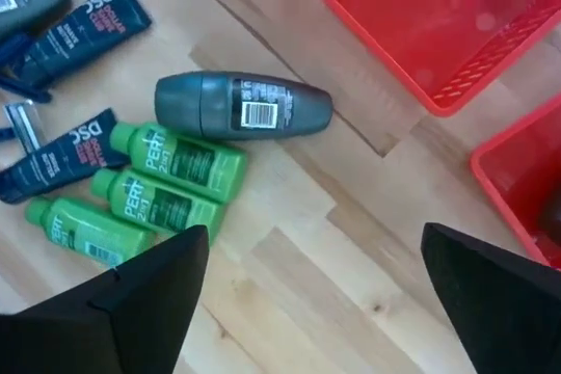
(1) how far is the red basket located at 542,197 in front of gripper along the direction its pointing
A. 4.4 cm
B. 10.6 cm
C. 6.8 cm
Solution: B.
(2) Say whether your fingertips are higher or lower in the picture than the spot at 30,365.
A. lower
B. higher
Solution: B.
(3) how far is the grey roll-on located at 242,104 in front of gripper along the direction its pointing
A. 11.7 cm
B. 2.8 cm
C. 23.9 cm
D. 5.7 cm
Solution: A.
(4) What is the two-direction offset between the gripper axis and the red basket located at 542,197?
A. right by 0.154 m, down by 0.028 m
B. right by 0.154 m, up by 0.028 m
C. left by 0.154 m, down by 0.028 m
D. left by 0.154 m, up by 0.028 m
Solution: A.
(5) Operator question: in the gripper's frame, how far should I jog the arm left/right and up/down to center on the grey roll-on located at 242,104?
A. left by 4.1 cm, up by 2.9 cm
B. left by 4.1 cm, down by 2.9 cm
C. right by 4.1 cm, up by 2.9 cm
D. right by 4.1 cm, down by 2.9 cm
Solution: A.
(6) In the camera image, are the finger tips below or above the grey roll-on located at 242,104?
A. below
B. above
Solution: A.
